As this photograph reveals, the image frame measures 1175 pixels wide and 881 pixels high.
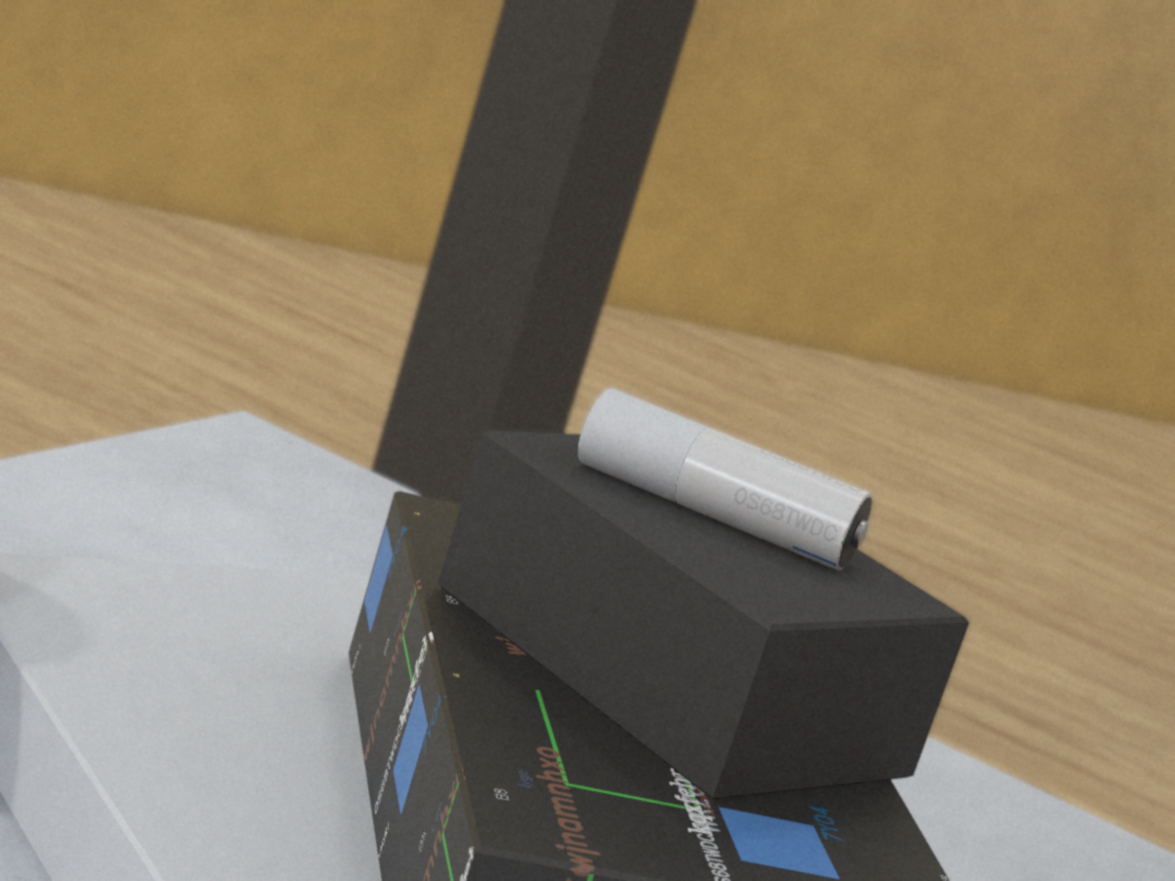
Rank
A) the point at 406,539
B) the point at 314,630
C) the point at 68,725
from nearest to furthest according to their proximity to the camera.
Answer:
the point at 68,725, the point at 406,539, the point at 314,630

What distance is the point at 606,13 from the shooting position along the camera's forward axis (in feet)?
5.590

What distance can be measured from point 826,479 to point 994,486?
2.990m

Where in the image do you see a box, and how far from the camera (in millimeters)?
(699, 625), 381 millimeters

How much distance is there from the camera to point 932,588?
2.825 meters

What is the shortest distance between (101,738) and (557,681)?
8.3 centimetres

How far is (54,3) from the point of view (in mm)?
3289

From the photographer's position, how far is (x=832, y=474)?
10.386ft

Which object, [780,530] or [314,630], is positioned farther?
[314,630]

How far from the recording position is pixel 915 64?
368.8 cm

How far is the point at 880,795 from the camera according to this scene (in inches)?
15.78

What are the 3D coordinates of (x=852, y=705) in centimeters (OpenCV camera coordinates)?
(4.3, 4.3, 39.1)

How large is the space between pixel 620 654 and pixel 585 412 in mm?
2704

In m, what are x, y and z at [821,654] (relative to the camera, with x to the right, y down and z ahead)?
(0.037, 0.034, 0.380)

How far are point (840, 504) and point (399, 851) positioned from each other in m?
0.093

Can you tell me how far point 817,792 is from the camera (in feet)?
1.293

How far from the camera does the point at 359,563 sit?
0.605 metres

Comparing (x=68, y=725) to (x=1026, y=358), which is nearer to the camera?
(x=68, y=725)
